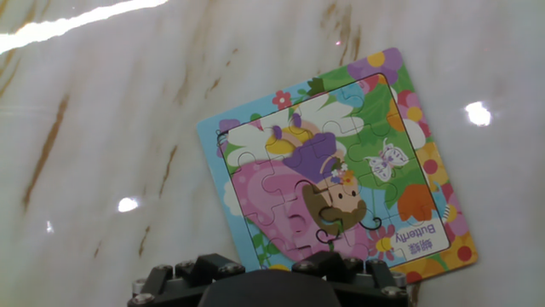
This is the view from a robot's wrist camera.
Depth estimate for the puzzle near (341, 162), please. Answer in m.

0.257 meters

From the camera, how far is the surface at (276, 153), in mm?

264 millimeters

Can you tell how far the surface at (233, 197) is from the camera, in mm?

266 millimeters

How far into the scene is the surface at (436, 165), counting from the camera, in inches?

9.8 inches

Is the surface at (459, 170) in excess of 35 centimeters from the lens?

no

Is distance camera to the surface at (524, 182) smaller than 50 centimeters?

yes

